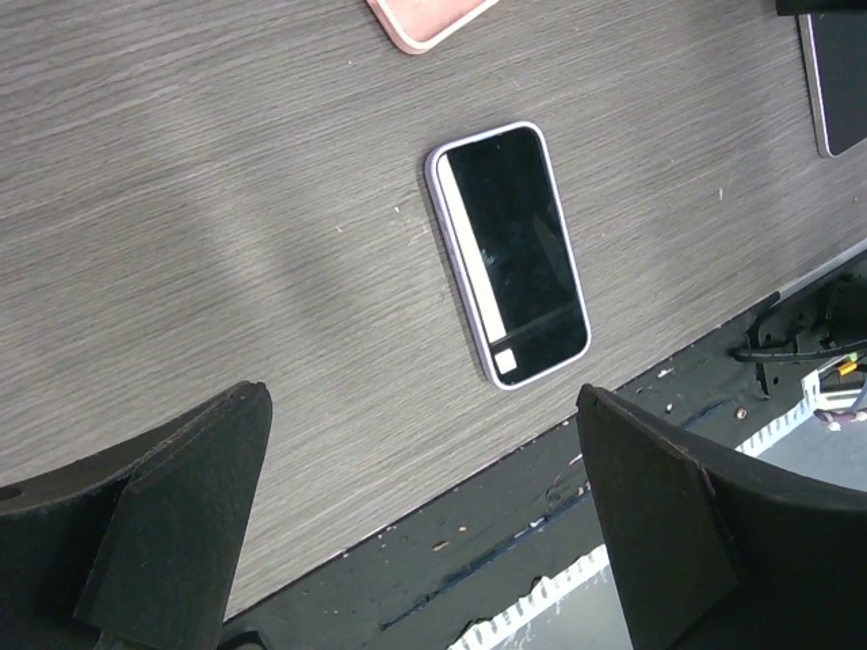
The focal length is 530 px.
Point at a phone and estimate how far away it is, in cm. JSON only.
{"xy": [492, 186], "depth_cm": 30.4}
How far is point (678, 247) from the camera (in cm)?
38.0
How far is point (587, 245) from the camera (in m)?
0.35
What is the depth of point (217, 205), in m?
0.26
